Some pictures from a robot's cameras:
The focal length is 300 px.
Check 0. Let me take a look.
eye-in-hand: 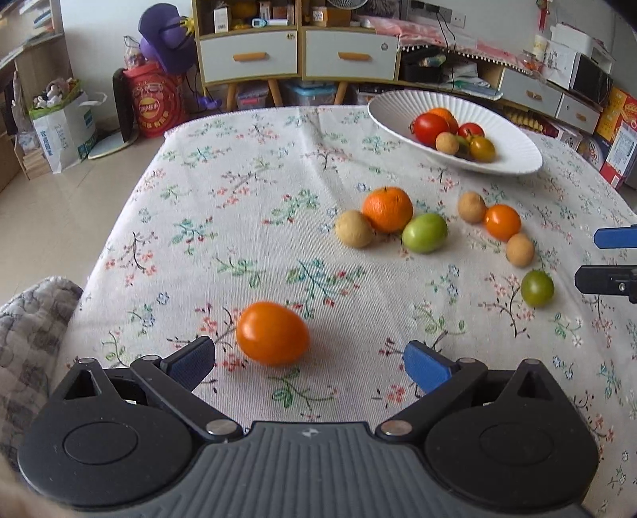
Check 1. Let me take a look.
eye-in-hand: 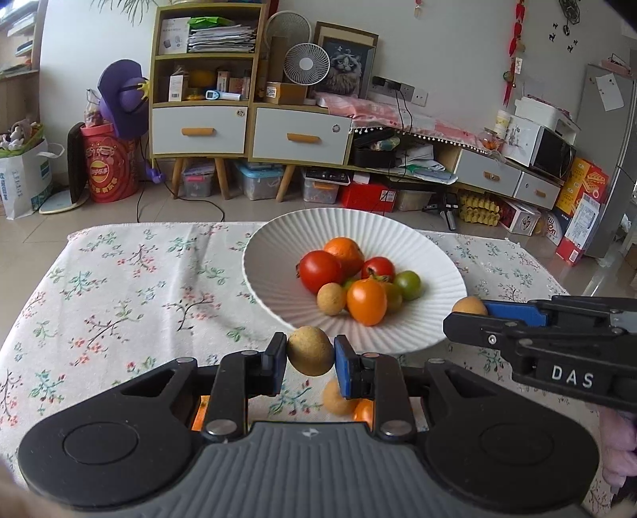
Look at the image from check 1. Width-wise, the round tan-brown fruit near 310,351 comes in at 2.2 cm.
